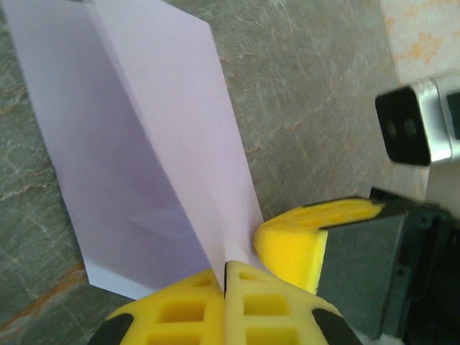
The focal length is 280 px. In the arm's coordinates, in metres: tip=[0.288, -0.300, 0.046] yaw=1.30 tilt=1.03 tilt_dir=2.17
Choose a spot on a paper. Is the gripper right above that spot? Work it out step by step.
Paper: at (143, 144)
Where the gripper would land: (173, 272)
Offset right in the picture ≈ -0.018 m
Offset up in the picture ≈ 0.051 m
Picture right, in the arm's axes = (cos(yaw), sin(yaw)) = (cos(1.30), sin(1.30)) = (0.267, 0.964)
Picture up, in the arm's axes = (-sin(yaw), cos(yaw)) = (-0.964, 0.267)
Move = offset right · picture right + offset up · picture up = -0.018 · (0.267, 0.964) + 0.051 · (-0.964, 0.267) = (-0.054, -0.004) m
Target = tip + move = (0.288, -0.300) + (-0.054, -0.004) = (0.234, -0.304) m
Length of the move = √((-0.054)² + (-0.004)²) = 0.054 m
Lined up (within 0.02 m)? 0.054 ≥ 0.02, so no
